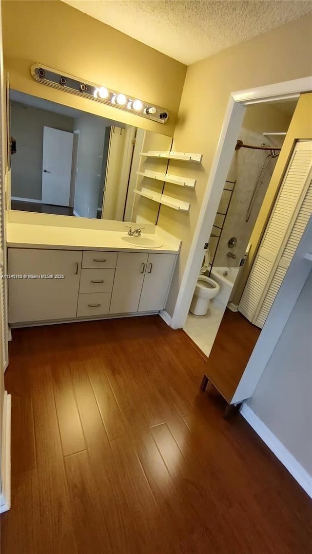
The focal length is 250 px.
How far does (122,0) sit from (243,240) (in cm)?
284

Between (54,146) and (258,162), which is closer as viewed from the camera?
(54,146)

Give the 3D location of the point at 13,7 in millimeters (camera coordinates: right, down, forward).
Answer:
(-927, -1760, 1605)

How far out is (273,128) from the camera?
3092 mm

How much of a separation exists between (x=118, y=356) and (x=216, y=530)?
1.22m

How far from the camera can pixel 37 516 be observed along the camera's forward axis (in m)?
1.06

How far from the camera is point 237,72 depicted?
175 centimetres

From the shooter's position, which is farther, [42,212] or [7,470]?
[42,212]

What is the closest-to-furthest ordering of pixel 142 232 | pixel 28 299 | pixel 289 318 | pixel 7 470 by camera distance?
1. pixel 7 470
2. pixel 289 318
3. pixel 28 299
4. pixel 142 232

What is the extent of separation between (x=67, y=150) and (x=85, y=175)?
0.87ft

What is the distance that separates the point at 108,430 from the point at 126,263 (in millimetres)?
1317

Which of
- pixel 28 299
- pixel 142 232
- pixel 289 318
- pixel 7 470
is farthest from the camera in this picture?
pixel 142 232

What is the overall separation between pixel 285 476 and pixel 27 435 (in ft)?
4.85

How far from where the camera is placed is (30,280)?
6.34 ft

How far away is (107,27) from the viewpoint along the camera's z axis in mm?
1866

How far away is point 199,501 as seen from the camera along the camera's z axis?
4.02 feet

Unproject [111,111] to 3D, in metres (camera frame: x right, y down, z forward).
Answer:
(-0.39, -1.43, 2.13)

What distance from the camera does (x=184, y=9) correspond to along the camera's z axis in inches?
59.8

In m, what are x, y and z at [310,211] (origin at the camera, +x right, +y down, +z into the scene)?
(0.72, -0.31, 1.15)

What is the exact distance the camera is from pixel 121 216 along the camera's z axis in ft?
8.50

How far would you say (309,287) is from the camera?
1.36 metres

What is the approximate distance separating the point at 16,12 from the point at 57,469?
2.77 metres
